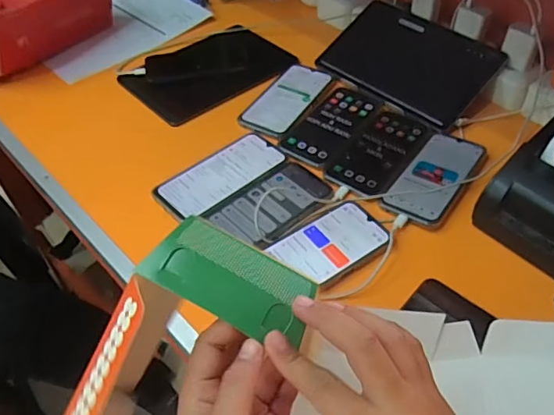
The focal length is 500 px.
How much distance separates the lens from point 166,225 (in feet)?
2.005

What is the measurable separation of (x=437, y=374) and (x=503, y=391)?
2.38 inches

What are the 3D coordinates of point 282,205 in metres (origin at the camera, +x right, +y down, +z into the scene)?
(0.007, -0.002, 0.614)

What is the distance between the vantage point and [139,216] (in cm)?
62.0

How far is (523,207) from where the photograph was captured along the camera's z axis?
21.69 inches

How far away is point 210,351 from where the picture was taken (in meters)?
0.287

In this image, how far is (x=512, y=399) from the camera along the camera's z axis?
0.444 meters

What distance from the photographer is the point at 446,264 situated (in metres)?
0.551

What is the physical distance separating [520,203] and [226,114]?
0.418 m

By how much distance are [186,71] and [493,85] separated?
0.474m

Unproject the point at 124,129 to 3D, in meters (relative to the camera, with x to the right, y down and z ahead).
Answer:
(-0.217, -0.111, 0.730)

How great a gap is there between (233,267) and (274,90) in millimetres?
525

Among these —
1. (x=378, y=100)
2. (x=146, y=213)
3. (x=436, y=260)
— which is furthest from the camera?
(x=378, y=100)

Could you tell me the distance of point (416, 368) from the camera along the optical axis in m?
0.278

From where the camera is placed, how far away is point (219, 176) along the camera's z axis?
25.68 inches

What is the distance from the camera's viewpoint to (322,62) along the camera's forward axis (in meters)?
0.825

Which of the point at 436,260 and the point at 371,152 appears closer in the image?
the point at 436,260

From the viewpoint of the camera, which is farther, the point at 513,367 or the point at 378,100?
the point at 378,100

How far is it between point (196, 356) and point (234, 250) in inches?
2.49

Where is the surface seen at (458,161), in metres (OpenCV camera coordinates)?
(0.238, -0.061, 0.651)

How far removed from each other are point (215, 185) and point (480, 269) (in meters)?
0.333

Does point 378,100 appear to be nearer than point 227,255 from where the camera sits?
No

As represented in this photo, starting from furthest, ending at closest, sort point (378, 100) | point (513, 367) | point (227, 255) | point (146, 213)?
1. point (378, 100)
2. point (146, 213)
3. point (513, 367)
4. point (227, 255)
